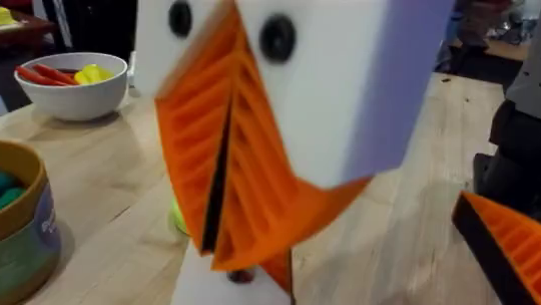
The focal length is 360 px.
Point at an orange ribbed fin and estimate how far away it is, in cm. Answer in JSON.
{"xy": [512, 262], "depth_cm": 16.1}
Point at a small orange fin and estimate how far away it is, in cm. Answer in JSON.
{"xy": [315, 205], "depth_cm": 10.1}
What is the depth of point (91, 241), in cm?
37.4
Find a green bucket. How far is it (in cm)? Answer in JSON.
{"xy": [6, 241], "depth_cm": 27.0}
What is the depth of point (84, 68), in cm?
57.6
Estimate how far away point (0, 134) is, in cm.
52.2
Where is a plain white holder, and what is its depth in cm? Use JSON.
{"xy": [205, 291], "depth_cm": 12.2}
